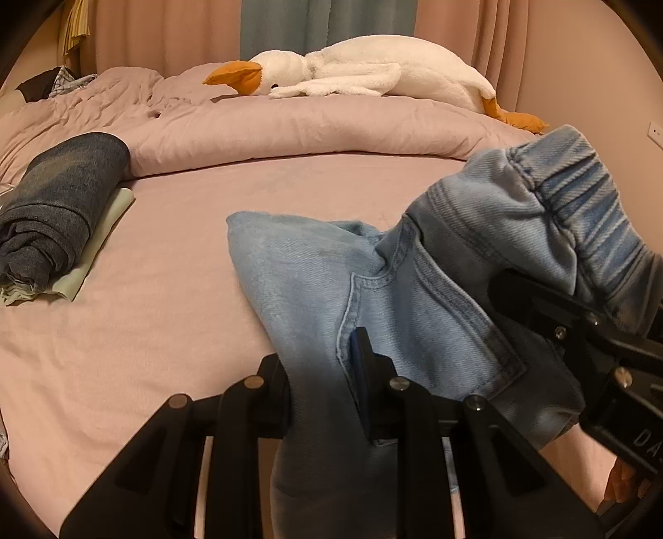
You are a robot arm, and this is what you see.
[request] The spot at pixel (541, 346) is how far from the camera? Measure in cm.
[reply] 7.0
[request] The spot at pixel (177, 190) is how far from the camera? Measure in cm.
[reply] 27.6
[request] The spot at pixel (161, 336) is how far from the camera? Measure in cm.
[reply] 14.8
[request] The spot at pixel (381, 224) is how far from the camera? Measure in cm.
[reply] 24.2
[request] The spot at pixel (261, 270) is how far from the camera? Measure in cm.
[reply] 11.2
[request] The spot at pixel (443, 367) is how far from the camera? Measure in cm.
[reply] 9.9
